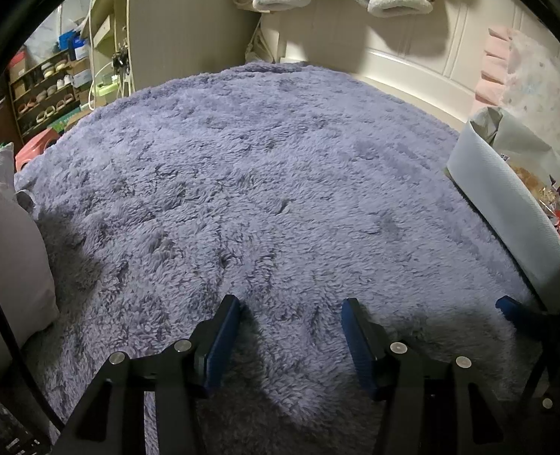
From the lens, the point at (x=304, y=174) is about 0.183m away.
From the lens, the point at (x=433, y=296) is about 0.116m away.
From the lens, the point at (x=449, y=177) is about 0.202m away.
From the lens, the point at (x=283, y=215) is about 0.153m away.
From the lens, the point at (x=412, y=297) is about 0.116m away.
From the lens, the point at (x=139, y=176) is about 0.173m away.
